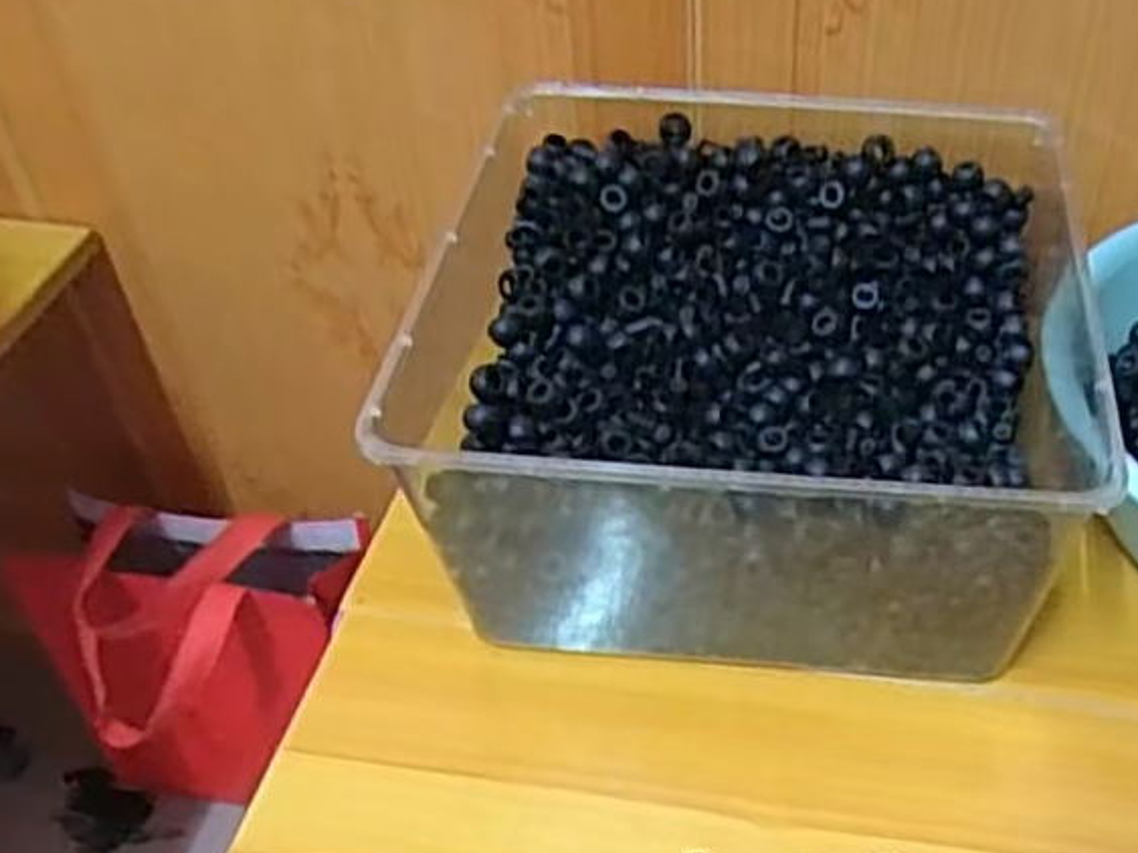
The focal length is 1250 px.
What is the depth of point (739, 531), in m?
0.542
